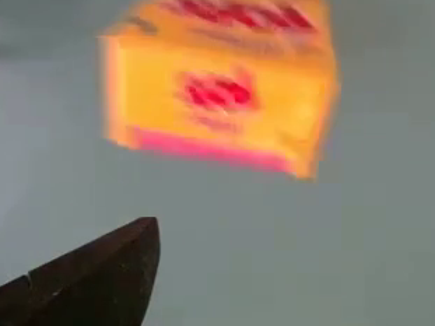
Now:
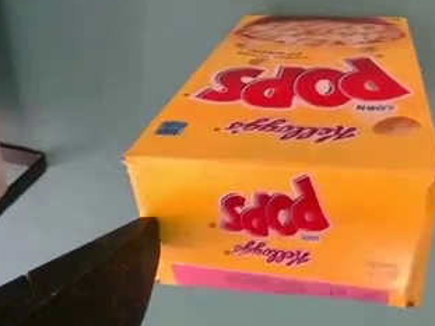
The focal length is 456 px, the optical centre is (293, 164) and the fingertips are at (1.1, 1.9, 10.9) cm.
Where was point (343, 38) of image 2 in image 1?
out of view
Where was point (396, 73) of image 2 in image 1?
[311, 18]
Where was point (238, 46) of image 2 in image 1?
out of view
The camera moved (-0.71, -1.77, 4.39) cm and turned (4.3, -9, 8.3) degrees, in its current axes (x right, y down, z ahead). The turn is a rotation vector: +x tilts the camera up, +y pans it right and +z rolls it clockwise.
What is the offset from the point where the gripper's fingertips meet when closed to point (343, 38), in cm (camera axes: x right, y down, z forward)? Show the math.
In image 1: out of view, so can't triangulate
Depth by eye ≈ 17.6 cm
Right of the camera = (x - centre x) × depth / focal length = (343 - 293) × 17.6 / 456 = 1.9 cm
Down from the camera = (y - centre y) × depth / focal length = (38 - 164) × 17.6 / 456 = -4.9 cm
From the fingertips = (right, down, depth) - fingertips = (1.9, -4.9, 17.6) - (1.1, 1.9, 10.9) = (0.8, -6.8, 6.7) cm
Between the fingers? no
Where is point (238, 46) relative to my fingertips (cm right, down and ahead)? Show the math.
In image 1: out of view, so can't triangulate
Depth by eye ≈ 16.8 cm
Right of the camera = (x - centre x) × depth / focal length = (238 - 293) × 16.8 / 456 = -2.0 cm
Down from the camera = (y - centre y) × depth / focal length = (46 - 164) × 16.8 / 456 = -4.3 cm
From the fingertips = (right, down, depth) - fingertips = (-2.0, -4.3, 16.8) - (1.1, 1.9, 10.9) = (-3.1, -6.2, 5.9) cm
Between the fingers? no
